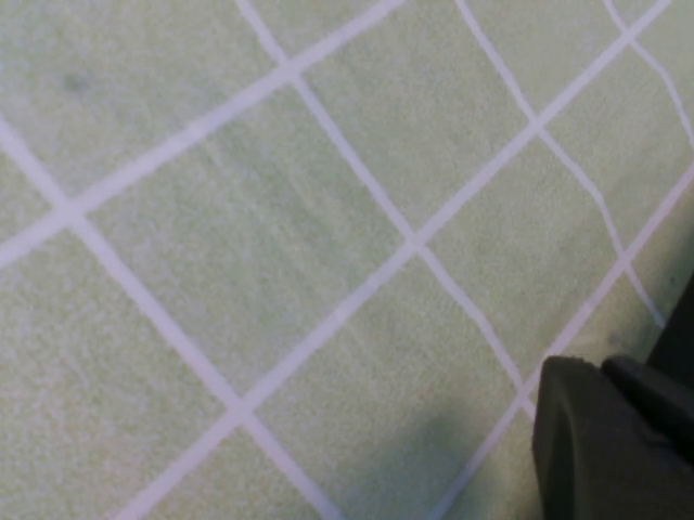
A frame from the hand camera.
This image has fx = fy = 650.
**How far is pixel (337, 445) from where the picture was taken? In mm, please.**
Roughly 109 millimetres

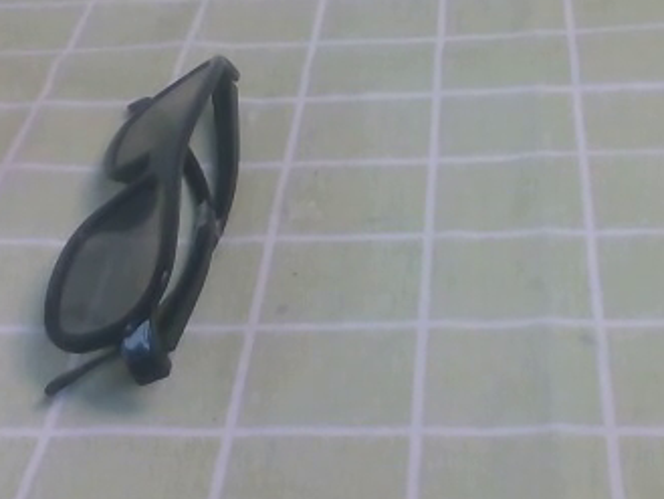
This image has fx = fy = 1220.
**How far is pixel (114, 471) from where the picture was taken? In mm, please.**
Roughly 312 millimetres

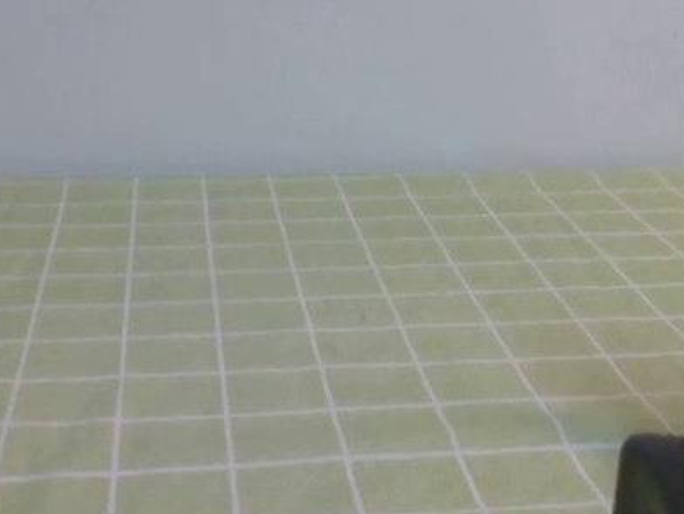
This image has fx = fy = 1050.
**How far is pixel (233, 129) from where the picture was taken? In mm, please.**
Roughly 770 millimetres

